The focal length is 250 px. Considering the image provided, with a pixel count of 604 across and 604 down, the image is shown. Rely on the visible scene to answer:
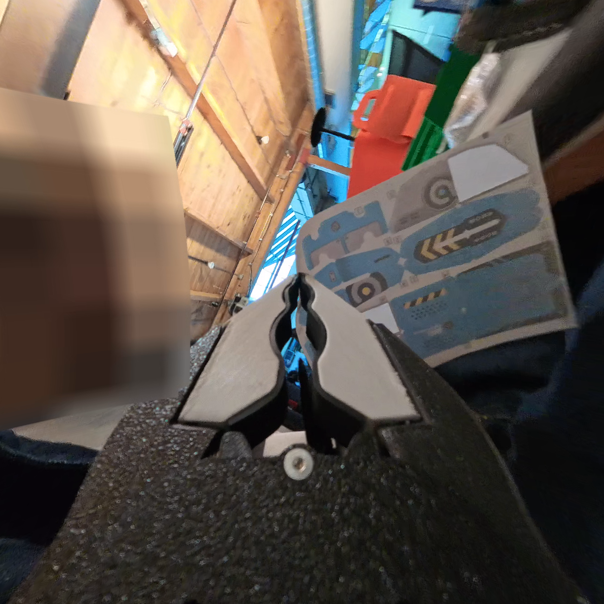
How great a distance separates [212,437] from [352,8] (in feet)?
19.02

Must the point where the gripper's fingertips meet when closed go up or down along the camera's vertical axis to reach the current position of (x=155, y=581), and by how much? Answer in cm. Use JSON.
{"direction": "down", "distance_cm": 5.7}

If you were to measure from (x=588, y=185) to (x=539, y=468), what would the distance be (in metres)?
0.19

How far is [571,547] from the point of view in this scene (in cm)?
11.5

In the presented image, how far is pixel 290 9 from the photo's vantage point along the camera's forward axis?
400.2 centimetres

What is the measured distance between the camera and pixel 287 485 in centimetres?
4.9

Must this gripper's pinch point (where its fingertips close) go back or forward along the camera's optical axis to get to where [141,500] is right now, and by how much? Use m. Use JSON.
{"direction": "back", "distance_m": 0.106}

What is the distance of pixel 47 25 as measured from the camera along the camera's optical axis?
124.3 cm

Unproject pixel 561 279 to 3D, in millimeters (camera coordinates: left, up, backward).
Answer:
(-150, 13, -146)

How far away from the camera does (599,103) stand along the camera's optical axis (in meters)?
0.14

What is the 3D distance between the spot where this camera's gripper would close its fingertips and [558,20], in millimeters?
341

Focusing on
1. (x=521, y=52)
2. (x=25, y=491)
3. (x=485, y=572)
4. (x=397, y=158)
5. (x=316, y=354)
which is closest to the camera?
(x=485, y=572)

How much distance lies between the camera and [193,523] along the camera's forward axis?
0.04m

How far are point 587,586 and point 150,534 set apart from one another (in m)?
0.18

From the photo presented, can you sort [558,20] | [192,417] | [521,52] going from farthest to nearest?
1. [521,52]
2. [558,20]
3. [192,417]

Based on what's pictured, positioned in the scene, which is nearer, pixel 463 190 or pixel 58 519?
pixel 463 190

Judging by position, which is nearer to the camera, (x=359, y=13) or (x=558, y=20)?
(x=558, y=20)

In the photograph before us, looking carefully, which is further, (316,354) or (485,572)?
(316,354)

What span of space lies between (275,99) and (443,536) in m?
5.61

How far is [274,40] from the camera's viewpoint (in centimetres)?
395.2

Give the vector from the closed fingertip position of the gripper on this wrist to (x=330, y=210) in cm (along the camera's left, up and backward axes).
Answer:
(-1.8, 4.1, -0.4)

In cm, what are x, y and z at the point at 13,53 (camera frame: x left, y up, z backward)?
(143.1, 123.0, -125.5)

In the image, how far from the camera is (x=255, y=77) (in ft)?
12.99

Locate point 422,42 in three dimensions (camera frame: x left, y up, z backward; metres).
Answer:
(-1.818, 3.924, -3.838)

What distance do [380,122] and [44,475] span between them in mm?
1032

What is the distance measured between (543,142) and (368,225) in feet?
0.45

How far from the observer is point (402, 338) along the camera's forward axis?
16.4 cm
